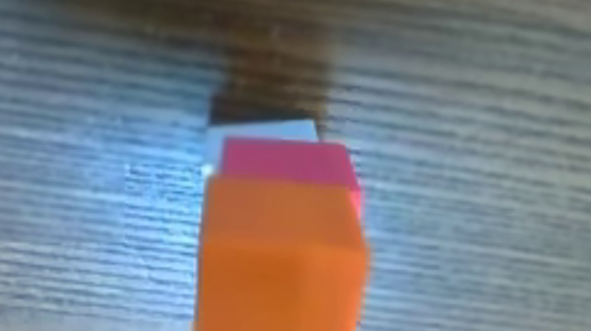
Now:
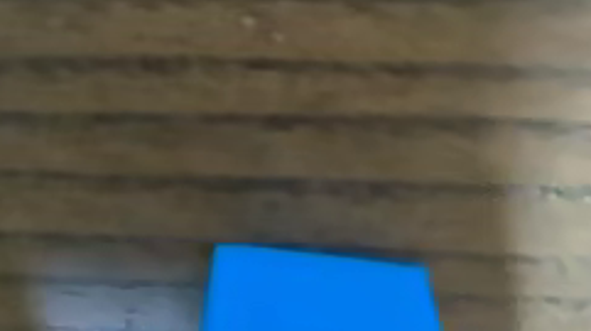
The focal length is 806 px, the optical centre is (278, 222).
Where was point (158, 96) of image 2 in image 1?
out of view
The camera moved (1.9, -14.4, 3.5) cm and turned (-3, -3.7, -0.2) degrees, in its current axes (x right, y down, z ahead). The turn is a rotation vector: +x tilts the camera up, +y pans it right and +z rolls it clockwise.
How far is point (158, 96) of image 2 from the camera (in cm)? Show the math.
Same point in image 1: out of view, so can't triangulate
Depth by eye ≈ 8.9 cm
